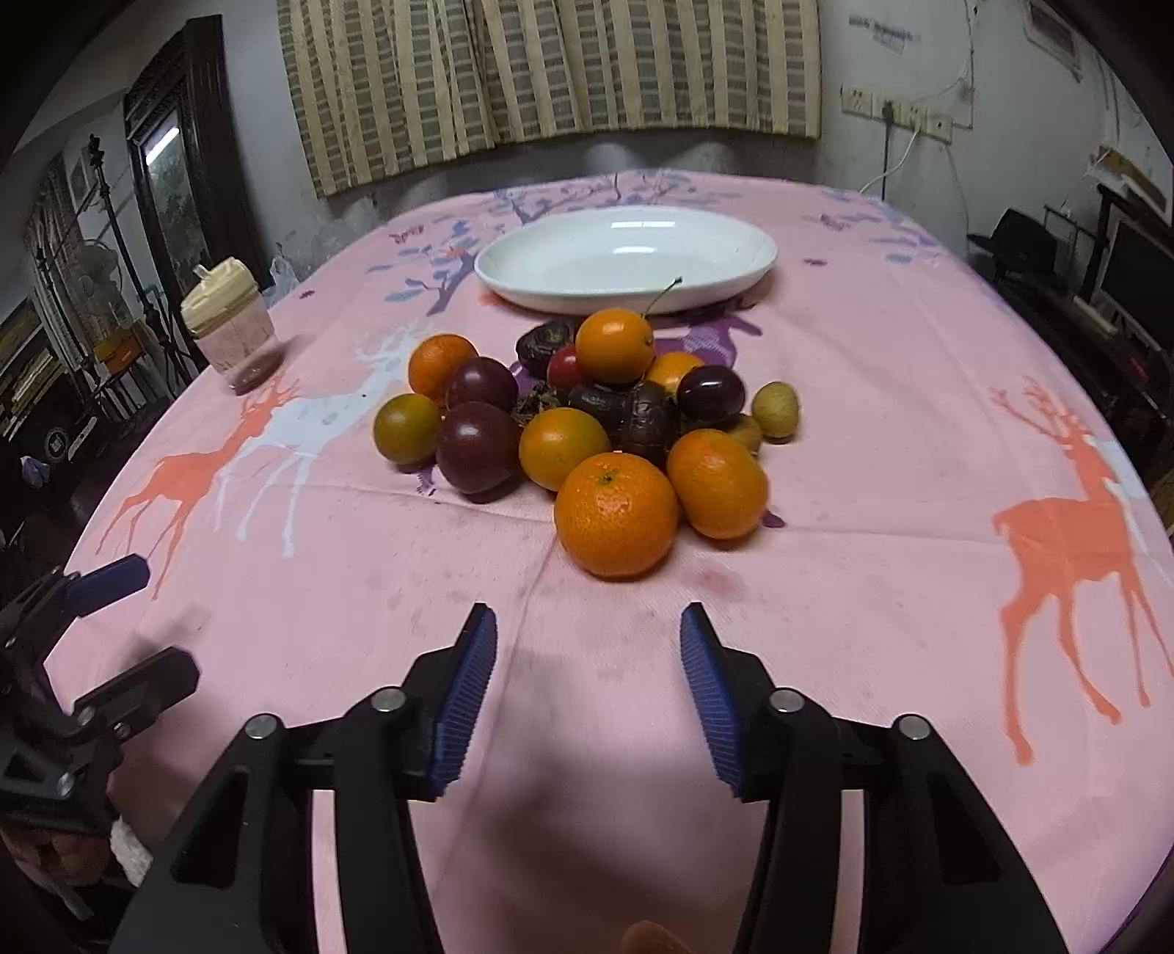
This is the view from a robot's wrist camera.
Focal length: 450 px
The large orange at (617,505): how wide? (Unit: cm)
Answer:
4.4 centimeters
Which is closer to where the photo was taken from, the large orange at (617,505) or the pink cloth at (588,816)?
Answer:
the pink cloth
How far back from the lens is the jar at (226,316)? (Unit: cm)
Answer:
28.4 centimeters
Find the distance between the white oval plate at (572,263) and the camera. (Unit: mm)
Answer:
386 millimeters
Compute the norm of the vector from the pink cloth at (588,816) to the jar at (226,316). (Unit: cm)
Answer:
45.4 centimeters
